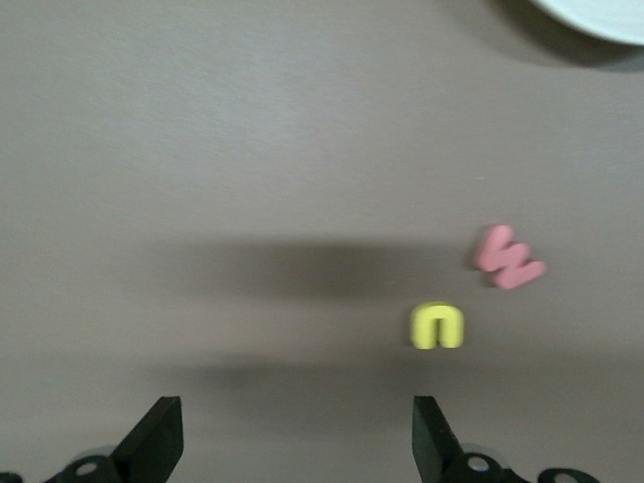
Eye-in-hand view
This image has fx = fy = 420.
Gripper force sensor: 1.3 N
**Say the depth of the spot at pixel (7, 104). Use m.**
Around 0.196 m.

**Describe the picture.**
A pink letter-shaped piece and a yellow arch-shaped piece lie on a plain grey surface, with black gripper fingers at the bottom and part of a pale round object in the top right corner.

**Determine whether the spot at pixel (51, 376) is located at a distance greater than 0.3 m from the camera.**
No

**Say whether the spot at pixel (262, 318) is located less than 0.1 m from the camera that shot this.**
No

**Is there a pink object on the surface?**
Yes, there is a pink object on the surface.

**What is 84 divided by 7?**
It's 12

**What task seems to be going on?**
Picking up toy letters

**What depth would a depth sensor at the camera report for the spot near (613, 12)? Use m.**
0.189 m, roughly.

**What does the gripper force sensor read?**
The gripper force sensor reads 1.3 N.

